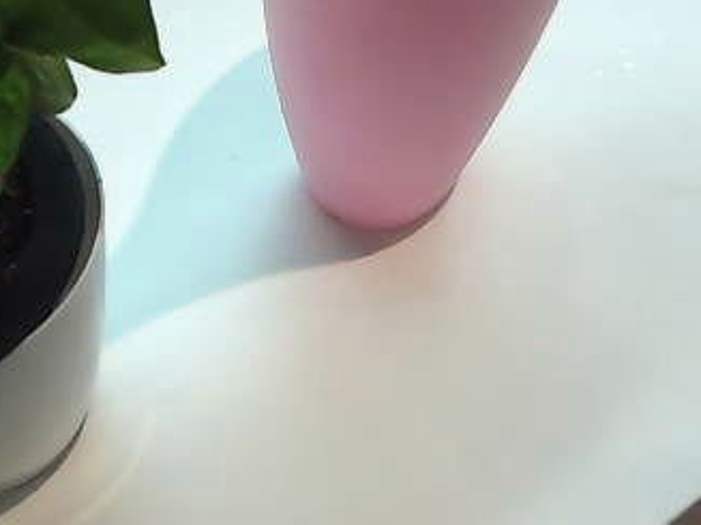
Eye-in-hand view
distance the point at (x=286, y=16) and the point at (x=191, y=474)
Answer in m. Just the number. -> 0.187
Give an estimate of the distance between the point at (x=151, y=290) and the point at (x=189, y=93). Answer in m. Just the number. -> 0.131
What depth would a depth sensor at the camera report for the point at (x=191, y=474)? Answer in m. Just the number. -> 0.396
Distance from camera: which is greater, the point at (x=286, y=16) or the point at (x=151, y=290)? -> point at (x=151, y=290)
